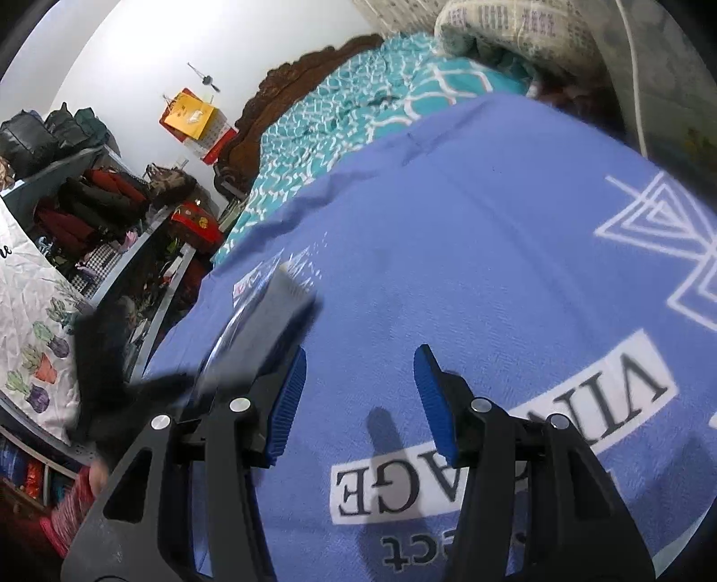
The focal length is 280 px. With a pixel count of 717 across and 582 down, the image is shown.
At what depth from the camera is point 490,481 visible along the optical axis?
44mm

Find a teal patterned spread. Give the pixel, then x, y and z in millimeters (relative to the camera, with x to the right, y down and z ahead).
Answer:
[358, 103], at (0, -738, 930)

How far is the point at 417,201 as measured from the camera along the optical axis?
0.818ft

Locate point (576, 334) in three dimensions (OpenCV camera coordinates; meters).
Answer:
(0.096, 0.020, 0.093)

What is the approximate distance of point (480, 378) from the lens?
0.11 metres

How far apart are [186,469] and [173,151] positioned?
8.314 feet

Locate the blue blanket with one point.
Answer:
(448, 223)

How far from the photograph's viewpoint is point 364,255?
0.25 metres

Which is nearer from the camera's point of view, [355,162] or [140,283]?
[355,162]

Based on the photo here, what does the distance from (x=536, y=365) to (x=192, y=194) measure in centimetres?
244.9

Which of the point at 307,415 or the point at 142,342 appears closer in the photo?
the point at 307,415

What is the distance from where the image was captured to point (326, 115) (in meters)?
1.33

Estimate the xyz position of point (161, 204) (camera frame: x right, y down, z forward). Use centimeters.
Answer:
(-150.7, -63.9, 164.5)

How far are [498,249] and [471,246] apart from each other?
0.83 inches

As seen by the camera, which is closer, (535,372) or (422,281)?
(535,372)

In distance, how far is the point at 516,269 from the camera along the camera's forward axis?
0.14 m

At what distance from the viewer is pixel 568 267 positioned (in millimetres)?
113

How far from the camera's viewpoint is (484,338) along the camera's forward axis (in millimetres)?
126

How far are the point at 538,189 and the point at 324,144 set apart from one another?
880 mm

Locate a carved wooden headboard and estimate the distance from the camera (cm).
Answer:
(291,80), 160.3 cm
